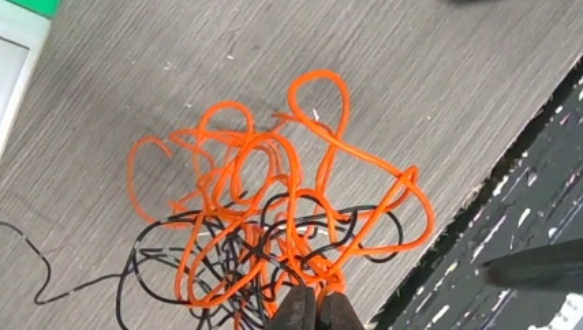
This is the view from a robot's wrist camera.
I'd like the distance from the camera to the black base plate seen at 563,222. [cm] 39.9 cm
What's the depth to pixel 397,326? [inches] 15.1 in
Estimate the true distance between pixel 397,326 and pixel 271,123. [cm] 16.1 cm
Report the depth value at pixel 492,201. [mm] 384 mm
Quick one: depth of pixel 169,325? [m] 0.348 m
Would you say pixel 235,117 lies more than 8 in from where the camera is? yes
